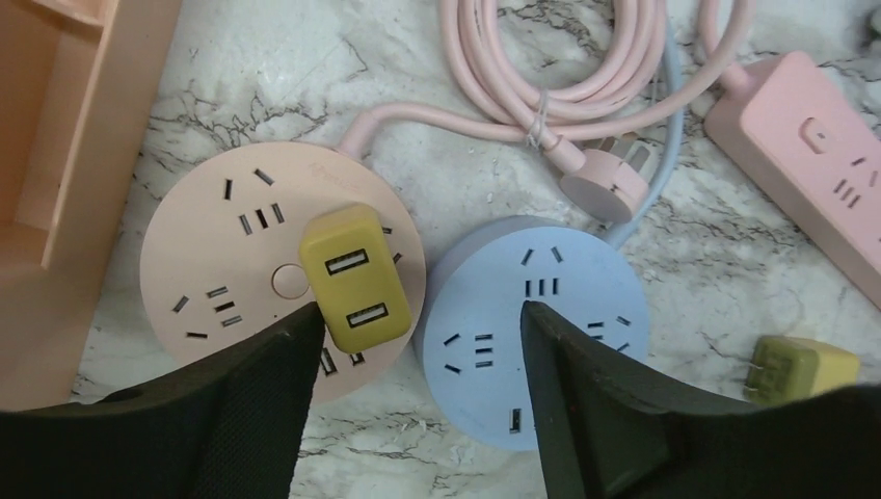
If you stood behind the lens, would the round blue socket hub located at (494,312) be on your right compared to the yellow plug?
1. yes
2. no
1
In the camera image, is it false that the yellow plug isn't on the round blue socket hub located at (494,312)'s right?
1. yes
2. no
2
